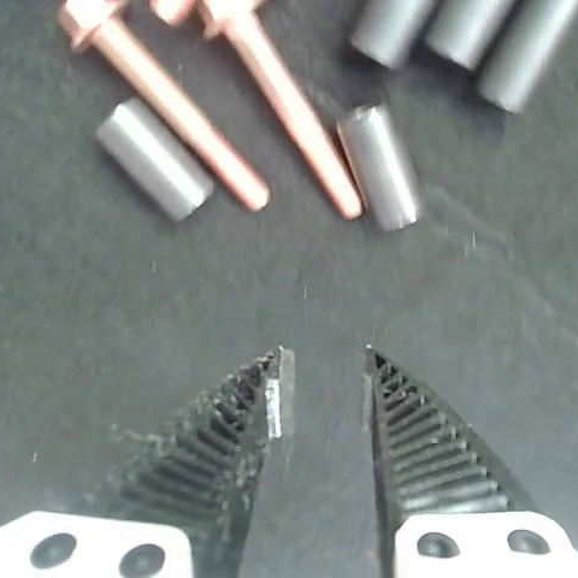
How wide should I open the fingers to get around the sleeve at [379, 167] in inches? Tell me briefly.
Answer:
The sleeve at [379, 167]: about 0.7 inches.
What is the longest measurement of the sleeve at [379, 167] in inches? Tell me briefly.
Answer:
My estimate is 1.6 inches.
